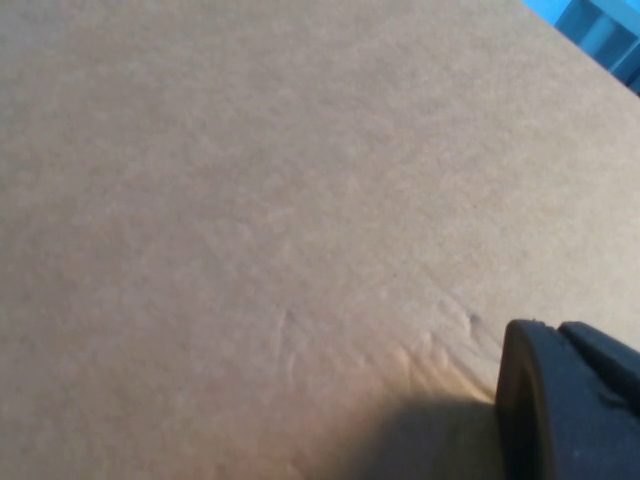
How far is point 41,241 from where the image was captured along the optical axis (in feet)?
0.355

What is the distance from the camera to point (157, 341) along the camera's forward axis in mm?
104

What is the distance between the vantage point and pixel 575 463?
6.6 centimetres

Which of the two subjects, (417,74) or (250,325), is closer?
(250,325)

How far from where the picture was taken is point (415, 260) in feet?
0.431

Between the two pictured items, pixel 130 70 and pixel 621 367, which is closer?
pixel 621 367

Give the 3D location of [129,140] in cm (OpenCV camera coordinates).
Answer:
(-4.0, -2.2, 12.7)

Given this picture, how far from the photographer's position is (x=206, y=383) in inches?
4.03

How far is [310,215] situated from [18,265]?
0.056 metres

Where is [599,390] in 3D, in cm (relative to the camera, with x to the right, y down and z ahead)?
(4.0, 2.1, 8.8)

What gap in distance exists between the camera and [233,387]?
10.3 cm

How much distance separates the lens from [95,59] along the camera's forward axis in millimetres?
137

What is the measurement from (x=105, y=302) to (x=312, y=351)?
0.037 metres

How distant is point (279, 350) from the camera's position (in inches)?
4.32

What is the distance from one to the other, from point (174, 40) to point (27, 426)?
9.6 centimetres

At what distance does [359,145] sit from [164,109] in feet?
0.150

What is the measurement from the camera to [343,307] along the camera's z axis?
119 mm

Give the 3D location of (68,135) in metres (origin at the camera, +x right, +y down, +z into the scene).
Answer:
(-0.051, -0.022, 0.123)

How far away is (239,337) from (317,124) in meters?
0.061

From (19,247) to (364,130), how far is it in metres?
0.082
